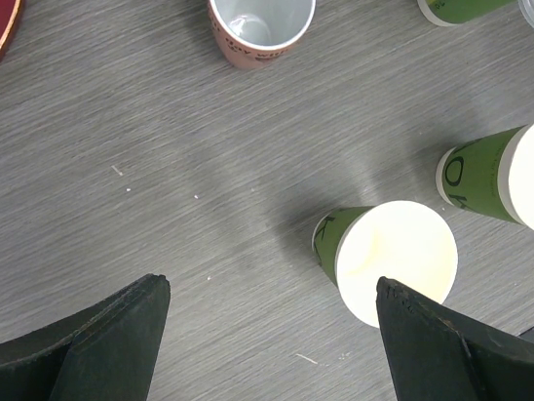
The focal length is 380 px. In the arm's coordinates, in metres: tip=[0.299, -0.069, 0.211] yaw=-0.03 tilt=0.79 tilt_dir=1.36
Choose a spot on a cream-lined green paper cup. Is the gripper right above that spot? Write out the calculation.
Cream-lined green paper cup: pixel (524, 176)
Spot straight below the gripper: (232, 231)
Offset right in the picture ≈ 0.198 m
Offset up in the picture ≈ 0.047 m
Picture right, in the arm's axes = (cos(yaw), sin(yaw)) = (cos(-0.03), sin(-0.03)) = (1.000, -0.030)
Picture up, in the arm's axes = (-sin(yaw), cos(yaw)) = (0.030, 1.000)
Move = offset right · picture right + offset up · picture up = 0.198 · (1.000, -0.030) + 0.047 · (0.030, 1.000) = (0.199, 0.041) m
New position = tip + move = (0.299, -0.069) + (0.199, 0.041) = (0.498, -0.028) m
Length of the move = √(0.199² + 0.041²) = 0.203 m
Lined up (within 0.02 m)? 0.203 ≥ 0.02, so no
